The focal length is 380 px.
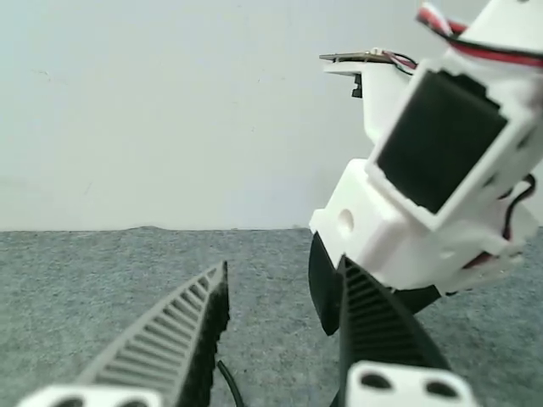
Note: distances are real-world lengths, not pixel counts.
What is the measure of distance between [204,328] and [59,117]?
39.1 centimetres

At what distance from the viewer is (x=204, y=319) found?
3.80 inches

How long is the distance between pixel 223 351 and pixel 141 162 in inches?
9.44

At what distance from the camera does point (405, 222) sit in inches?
4.97

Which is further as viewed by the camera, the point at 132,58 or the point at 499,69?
the point at 132,58

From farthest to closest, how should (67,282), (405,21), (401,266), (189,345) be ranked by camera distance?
(405,21) > (67,282) > (401,266) > (189,345)

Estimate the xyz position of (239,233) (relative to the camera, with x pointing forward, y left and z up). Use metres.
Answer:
(0.461, 0.036, -0.036)

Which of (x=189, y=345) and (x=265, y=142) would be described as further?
(x=265, y=142)

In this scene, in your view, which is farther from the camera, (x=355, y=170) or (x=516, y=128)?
(x=355, y=170)

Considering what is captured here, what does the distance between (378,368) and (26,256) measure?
16.81 inches

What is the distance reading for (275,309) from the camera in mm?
338

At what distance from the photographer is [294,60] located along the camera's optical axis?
1.339ft

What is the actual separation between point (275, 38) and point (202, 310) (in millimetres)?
360

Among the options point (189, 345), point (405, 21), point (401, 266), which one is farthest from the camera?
point (405, 21)

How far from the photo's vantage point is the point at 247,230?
47.2 centimetres

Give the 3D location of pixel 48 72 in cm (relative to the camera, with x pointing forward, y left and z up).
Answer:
(38.6, 22.2, 13.3)

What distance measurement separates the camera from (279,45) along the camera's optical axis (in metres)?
0.40

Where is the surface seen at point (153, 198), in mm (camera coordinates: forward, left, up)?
(451, 137, 6)

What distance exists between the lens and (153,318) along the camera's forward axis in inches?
3.77

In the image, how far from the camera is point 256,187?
1.509 ft

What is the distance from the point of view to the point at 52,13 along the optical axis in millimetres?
368

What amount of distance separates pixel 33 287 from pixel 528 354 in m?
0.43

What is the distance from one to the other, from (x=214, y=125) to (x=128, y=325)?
224 millimetres
